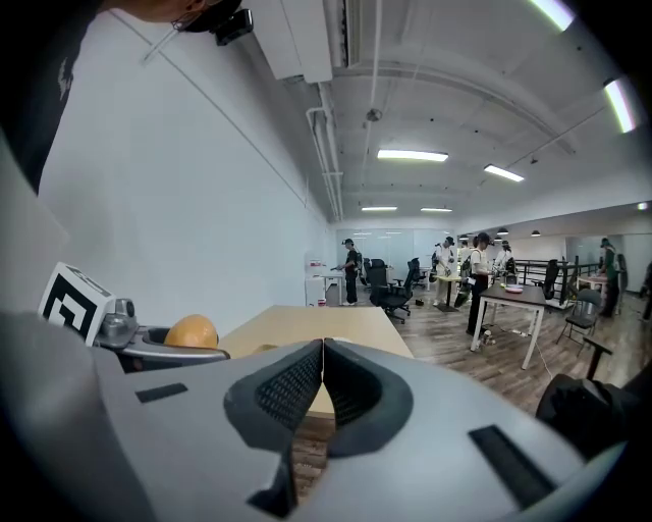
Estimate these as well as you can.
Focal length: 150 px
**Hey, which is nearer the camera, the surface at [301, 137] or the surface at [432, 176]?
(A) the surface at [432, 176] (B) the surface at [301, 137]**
(B)

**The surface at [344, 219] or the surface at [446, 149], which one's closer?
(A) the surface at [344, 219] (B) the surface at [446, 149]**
(B)

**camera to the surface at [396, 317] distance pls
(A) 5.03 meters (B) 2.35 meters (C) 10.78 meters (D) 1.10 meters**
(B)

